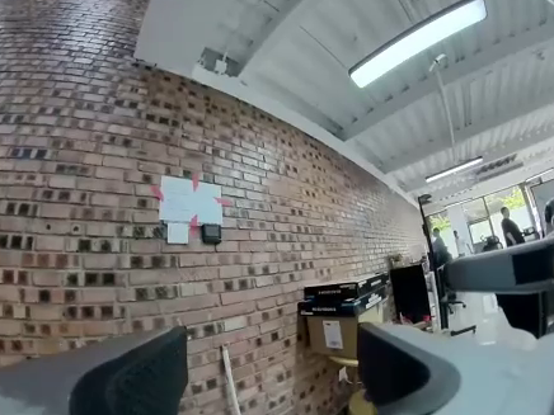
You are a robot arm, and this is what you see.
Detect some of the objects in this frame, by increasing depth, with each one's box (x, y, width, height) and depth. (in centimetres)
1. white paper sheet: [166, 222, 23, 23]; 77.5 cm
2. white paper sheet: [159, 176, 63, 49]; 82.3 cm
3. black box: [304, 273, 85, 29]; 88.5 cm
4. white paper sheet: [323, 320, 20, 30]; 90.7 cm
5. cardboard box: [300, 298, 88, 61]; 92.9 cm
6. black box: [299, 286, 87, 30]; 98.9 cm
7. black monitor: [390, 264, 41, 58]; 185.3 cm

